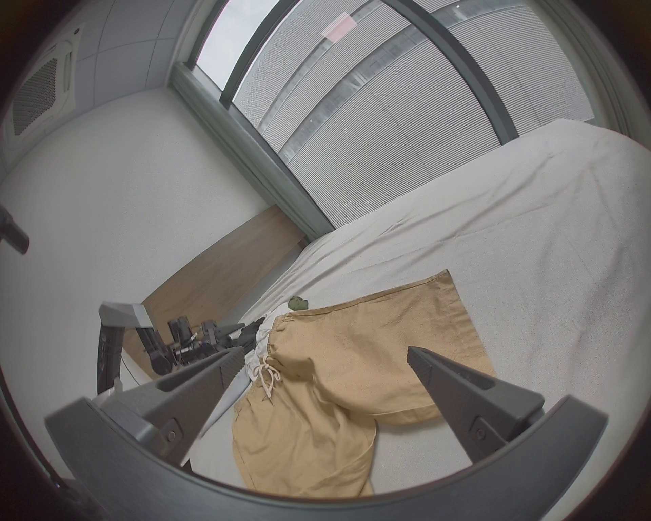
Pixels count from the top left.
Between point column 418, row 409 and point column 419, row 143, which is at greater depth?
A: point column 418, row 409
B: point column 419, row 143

B: point column 419, row 143

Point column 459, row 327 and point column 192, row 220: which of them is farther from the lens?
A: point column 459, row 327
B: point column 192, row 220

B: point column 192, row 220

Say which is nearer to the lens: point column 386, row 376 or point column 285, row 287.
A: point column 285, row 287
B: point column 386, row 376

B: point column 386, row 376

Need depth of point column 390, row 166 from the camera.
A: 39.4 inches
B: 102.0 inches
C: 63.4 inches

A: 39.4 inches

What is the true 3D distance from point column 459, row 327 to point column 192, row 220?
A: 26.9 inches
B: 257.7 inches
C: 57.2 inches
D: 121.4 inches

C: 57.2 inches

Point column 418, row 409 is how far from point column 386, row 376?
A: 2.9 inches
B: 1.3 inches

A: 2.9 inches

